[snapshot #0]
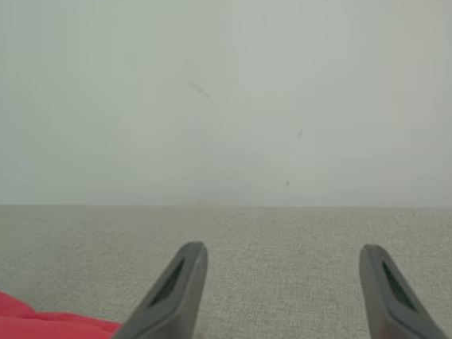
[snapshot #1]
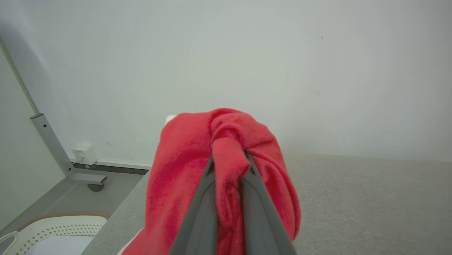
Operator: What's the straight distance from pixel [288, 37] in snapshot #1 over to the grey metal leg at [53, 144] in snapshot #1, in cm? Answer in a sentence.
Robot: The straight-line distance between pixel [288, 37] in snapshot #1 and the grey metal leg at [53, 144] in snapshot #1 is 98.6 centimeters.
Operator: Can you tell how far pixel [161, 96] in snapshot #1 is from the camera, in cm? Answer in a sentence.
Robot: The distance between the lens and pixel [161, 96] in snapshot #1 is 66.2 centimeters.
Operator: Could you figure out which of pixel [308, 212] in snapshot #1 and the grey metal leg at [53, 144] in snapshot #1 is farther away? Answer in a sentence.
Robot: In terms of distance to the camera, between pixel [308, 212] in snapshot #1 and the grey metal leg at [53, 144] in snapshot #1 the larger belongs to the grey metal leg at [53, 144] in snapshot #1.
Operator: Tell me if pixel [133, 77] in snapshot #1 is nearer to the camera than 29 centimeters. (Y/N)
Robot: N
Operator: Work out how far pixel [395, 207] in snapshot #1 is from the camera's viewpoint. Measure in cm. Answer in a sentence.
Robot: The distance between the lens and pixel [395, 207] in snapshot #1 is 25.2 centimeters.
